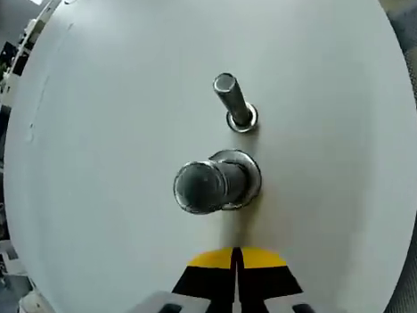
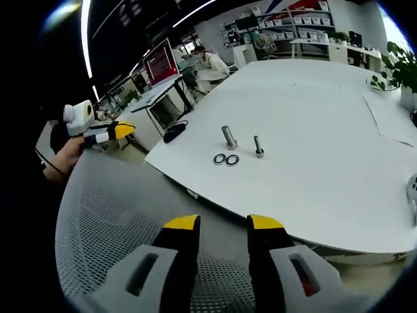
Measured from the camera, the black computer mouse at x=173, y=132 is 54.6 cm away.
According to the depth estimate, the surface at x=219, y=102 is 62.8 cm from the camera.
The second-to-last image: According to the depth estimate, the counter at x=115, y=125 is 17.0 cm from the camera.
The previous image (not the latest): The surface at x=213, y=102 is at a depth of 13.8 cm.
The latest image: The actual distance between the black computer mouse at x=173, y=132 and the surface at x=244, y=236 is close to 47.2 cm.
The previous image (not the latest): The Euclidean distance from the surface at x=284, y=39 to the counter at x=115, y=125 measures 17.2 cm.
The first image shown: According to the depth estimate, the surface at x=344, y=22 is 10.6 cm from the camera.
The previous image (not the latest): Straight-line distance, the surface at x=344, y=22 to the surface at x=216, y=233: 21.8 cm.
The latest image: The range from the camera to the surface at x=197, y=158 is 41.0 cm.
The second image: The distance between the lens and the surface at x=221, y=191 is 30.3 cm.
